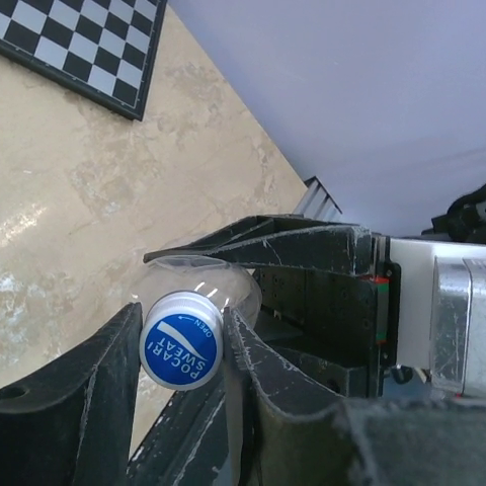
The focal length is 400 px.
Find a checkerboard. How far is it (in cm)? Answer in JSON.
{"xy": [94, 46], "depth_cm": 55.0}
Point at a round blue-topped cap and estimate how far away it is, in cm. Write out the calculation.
Location: (180, 343)
Endpoints: (181, 292), (181, 390)
Apparent size = 390 - 292 = 98 px
Physical size ~ 3.3 cm
Depth = focal length * physical size / apparent size = 400 * 3.3 / 98 = 13.5 cm
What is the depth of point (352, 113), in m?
0.671
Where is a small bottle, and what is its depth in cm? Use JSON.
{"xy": [182, 299], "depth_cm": 13.4}
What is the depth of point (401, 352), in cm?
18.2
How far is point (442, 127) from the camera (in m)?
0.611
